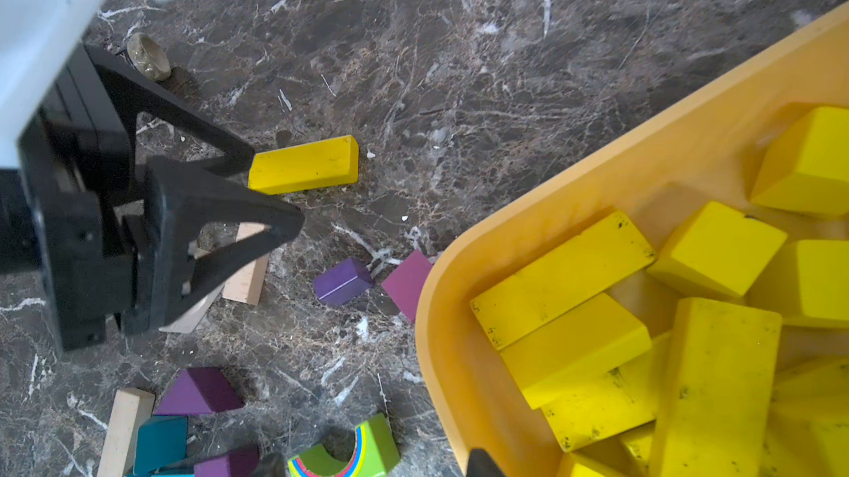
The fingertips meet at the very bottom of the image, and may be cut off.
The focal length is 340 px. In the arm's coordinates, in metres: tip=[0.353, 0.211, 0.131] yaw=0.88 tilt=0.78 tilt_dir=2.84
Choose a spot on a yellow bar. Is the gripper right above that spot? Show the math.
Yellow bar: pixel (609, 250)
Spot straight below the gripper: (447, 414)
Error right in the picture ≈ 0.090 m
Error up in the picture ≈ 0.081 m
Picture right, in the arm's axes = (cos(yaw), sin(yaw)) = (cos(0.88), sin(0.88)) = (0.637, 0.771)
Picture up, in the arm's axes = (-sin(yaw), cos(yaw)) = (-0.771, 0.637)
Move = error right × picture right + error up × picture up = 0.090 × (0.637, 0.771) + 0.081 × (-0.771, 0.637) = (-0.005, 0.121) m
Target = tip + move = (0.353, 0.211) + (-0.005, 0.121) = (0.348, 0.332) m
Distance to move = √((-0.005)² + 0.121²) = 0.121 m
Lined up (within 0.02 m)? 0.121 ≥ 0.02, so no
